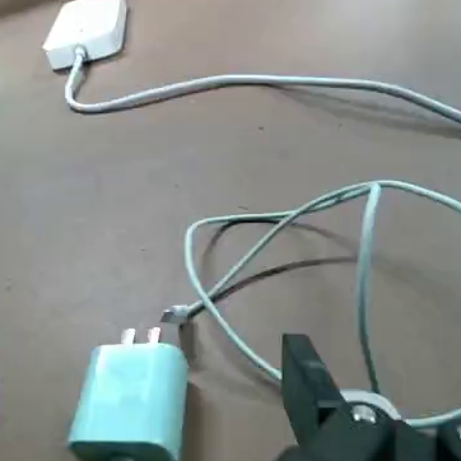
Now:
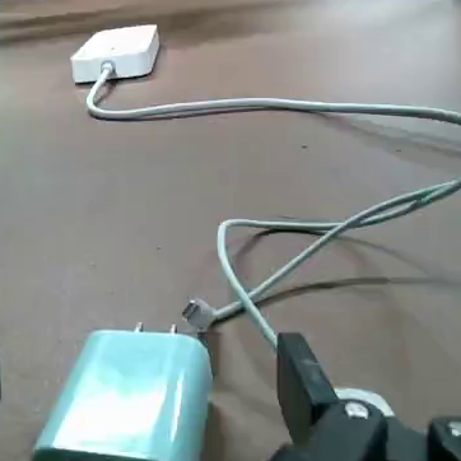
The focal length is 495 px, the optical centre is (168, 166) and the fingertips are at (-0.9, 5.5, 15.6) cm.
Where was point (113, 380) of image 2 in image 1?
[116, 386]
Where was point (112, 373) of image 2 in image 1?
[115, 381]
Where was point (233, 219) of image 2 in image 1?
[199, 221]
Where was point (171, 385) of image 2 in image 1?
[159, 387]
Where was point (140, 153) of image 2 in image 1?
[119, 150]
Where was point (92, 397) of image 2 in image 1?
[102, 401]
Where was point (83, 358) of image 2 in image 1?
[91, 369]
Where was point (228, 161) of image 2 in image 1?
[196, 151]
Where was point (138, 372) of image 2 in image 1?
[134, 378]
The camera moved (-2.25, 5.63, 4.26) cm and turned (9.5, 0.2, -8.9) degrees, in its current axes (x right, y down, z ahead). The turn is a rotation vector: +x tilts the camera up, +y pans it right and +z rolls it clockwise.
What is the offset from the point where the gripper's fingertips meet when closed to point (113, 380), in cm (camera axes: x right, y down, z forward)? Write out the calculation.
Match in image 1: (116, 386)
Lens distortion: small
Without the rotation = (116, 386) rotated by (-9.5, -0.2, 8.9) degrees = (66, 481)
Shift in y = 481 - 380 = 101 px
Pixels from centre = 481 - 166 = 315 px
Depth = (focal length · move down - pixels from centre · move ahead) / shift = (495 · 5.63 - 315 · 4.26) / 101 = (2786.85 - 1341.9) / 101 = 1444.95 / 101 = 14.3 cm
Right of the camera = (x - centre x) · depth / focal length = (113 - 168) · 14.3 / 495 = -1.6 cm
Down from the camera = (y - centre y) · depth / focal length = (380 - 166) · 14.3 / 495 = 6.2 cm
From the fingertips = (right, down, depth) - fingertips = (-1.6, 6.2, 14.3) - (-0.9, 5.5, 15.6) = (-0.7, 0.7, -1.3) cm
Between the fingers? yes
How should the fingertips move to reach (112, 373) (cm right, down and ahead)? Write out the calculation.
Match in image 1: (115, 381)
Lens distortion: small
Without the rotation = (115, 381) rotated by (-9.5, -0.2, 8.9) degrees = (66, 475)
Shift in y = 475 - 373 = 102 px
Pixels from centre = 475 - 166 = 309 px
Depth = (focal length · move down - pixels from centre · move ahead) / shift = (495 · 5.63 - 309 · 4.26) / 102 = (2786.85 - 1316.34) / 102 = 1470.51 / 102 = 14.4 cm
Right of the camera = (x - centre x) · depth / focal length = (112 - 168) · 14.4 / 495 = -1.6 cm
Down from the camera = (y - centre y) · depth / focal length = (373 - 166) · 14.4 / 495 = 6.0 cm
From the fingertips = (right, down, depth) - fingertips = (-1.6, 6.0, 14.4) - (-0.9, 5.5, 15.6) = (-0.7, 0.5, -1.2) cm
Between the fingers? yes
